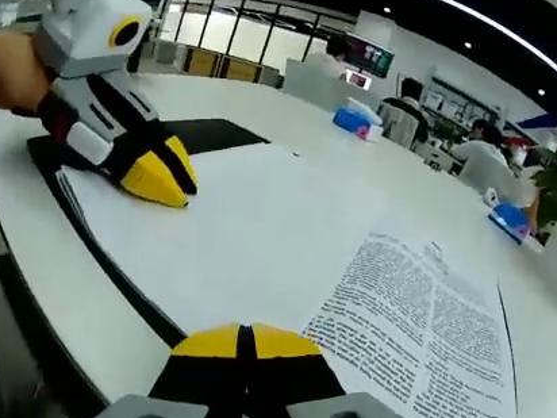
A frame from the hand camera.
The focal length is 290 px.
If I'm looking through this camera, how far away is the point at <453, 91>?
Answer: 157.0 in.
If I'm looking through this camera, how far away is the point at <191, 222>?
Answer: 7.3 in.
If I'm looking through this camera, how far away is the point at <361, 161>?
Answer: 21.0 in.
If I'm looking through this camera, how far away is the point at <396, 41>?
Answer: 165.0 in.
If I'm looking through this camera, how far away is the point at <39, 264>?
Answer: 4.3 in.
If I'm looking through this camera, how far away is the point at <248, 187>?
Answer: 10.3 in.
